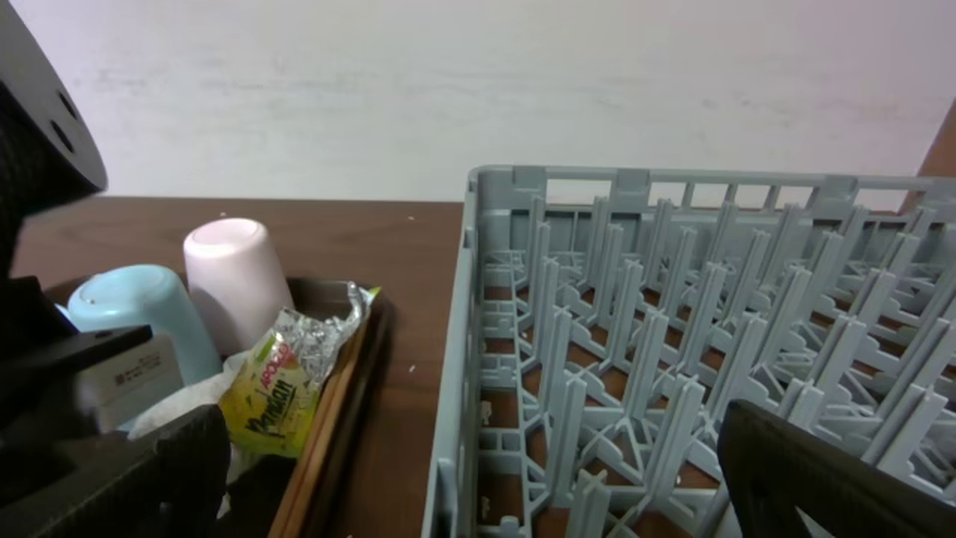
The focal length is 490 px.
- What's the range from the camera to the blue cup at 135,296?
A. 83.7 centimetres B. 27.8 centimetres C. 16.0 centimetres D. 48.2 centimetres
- B.
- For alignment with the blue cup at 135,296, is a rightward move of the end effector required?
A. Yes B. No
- B.
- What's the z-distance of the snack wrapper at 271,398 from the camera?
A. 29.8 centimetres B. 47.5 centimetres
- A.
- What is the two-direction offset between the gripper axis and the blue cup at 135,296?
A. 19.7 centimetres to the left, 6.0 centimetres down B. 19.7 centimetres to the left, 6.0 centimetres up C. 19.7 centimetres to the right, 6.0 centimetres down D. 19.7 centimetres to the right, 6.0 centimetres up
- A.
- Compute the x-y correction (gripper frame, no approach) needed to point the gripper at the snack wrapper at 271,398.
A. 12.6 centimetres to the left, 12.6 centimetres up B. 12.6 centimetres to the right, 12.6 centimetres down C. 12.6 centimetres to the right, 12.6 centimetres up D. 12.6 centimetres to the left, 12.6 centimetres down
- D.
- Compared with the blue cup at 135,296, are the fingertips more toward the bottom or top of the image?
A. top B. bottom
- B.
